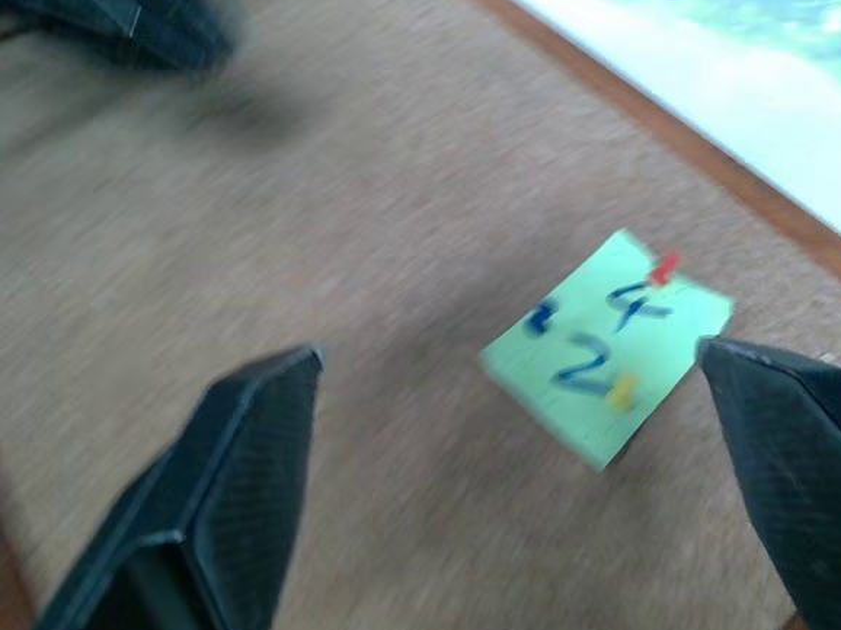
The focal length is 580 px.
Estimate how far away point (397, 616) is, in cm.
14.5
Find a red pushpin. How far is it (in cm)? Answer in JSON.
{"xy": [664, 266], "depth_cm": 20.9}
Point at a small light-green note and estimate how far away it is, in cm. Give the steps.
Position in the image: (610, 345)
Endpoints: (551, 289), (671, 390)
Span in the image = √((671 - 551)² + (390 - 289)²) = 157 px
Real span ≈ 5.2 cm
Depth = focal length × real span / span in the image = 580 × 5.2 / 157 = 19.2 cm
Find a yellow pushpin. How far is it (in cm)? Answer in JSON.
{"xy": [622, 393], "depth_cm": 18.1}
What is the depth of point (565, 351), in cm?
18.8
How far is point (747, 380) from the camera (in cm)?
8.7
